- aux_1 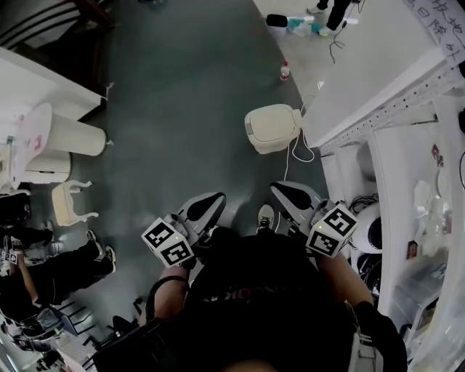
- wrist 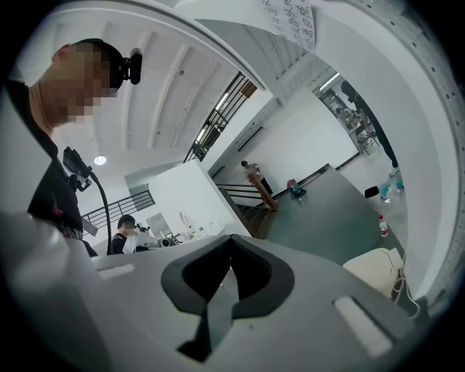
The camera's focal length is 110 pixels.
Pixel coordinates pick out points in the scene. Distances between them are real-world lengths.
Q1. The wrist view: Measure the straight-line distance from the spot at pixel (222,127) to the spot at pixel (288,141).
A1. 7.0ft

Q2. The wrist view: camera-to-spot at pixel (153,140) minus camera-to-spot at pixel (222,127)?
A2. 5.4ft

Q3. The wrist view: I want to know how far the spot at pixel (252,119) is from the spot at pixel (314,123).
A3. 6.2ft

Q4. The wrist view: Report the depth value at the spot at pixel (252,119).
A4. 8.5ft

